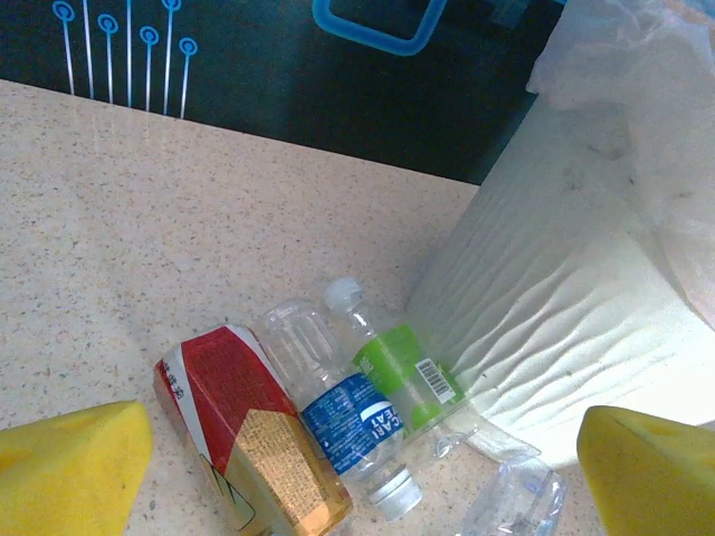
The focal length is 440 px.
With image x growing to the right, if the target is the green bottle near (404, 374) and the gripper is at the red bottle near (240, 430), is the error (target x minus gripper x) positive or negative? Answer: positive
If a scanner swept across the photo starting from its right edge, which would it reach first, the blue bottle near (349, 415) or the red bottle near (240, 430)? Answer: the blue bottle
